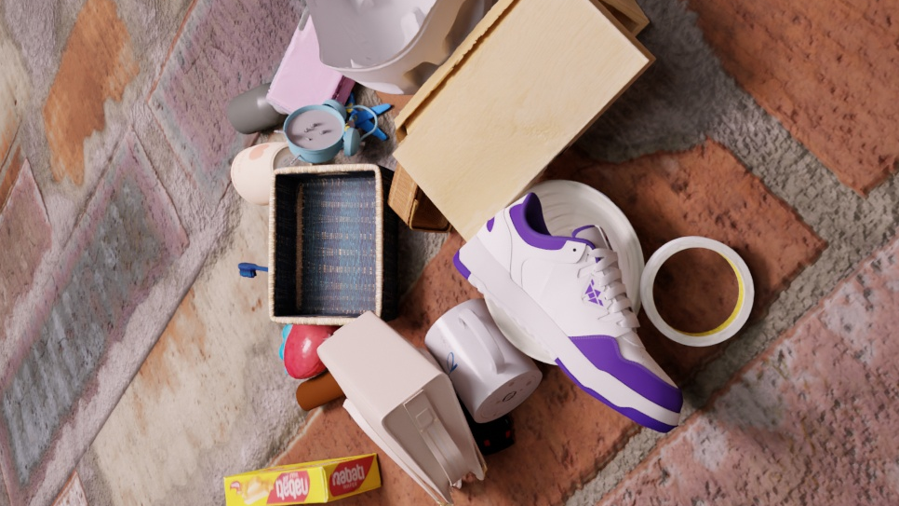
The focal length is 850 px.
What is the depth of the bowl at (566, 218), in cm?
83.5
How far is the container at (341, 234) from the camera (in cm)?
103.0
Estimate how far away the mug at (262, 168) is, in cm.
113.9
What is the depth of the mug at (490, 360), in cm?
87.3
